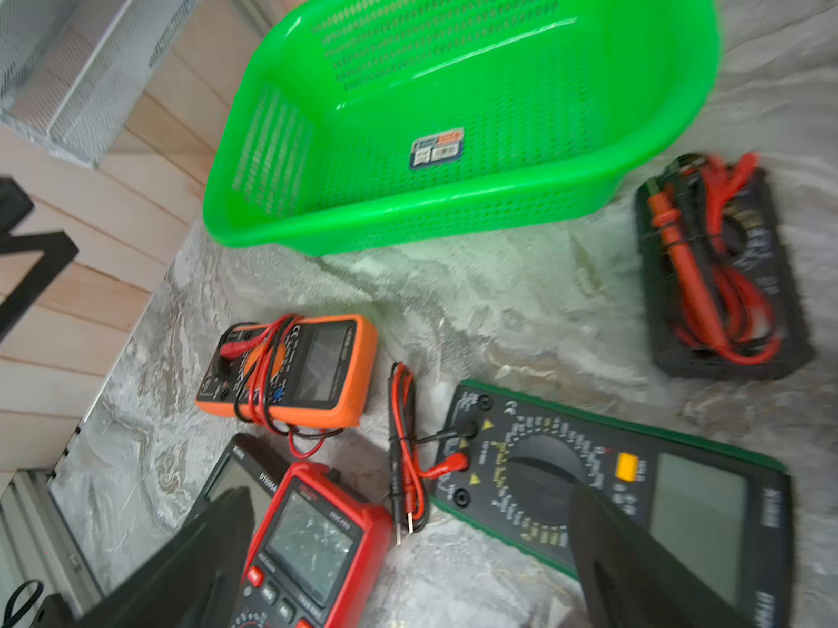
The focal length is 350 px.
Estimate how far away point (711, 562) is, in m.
0.165
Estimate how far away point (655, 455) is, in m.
0.187
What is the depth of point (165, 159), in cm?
51.9
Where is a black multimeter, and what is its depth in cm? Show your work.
Pixel: (721, 269)
Endpoints: (683, 155), (739, 379)
Span in the image = sqrt((739 - 683)^2 + (379 - 155)^2) = 231 px
Actual span ≈ 12.1 cm
Distance from the camera = focal length * actual span / span in the image = 350 * 12.1 / 231 = 18.3 cm
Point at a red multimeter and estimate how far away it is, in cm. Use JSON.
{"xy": [311, 548], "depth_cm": 22.5}
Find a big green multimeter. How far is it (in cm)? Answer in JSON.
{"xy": [694, 499], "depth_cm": 17.5}
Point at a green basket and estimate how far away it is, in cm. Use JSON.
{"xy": [651, 148], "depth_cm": 17.2}
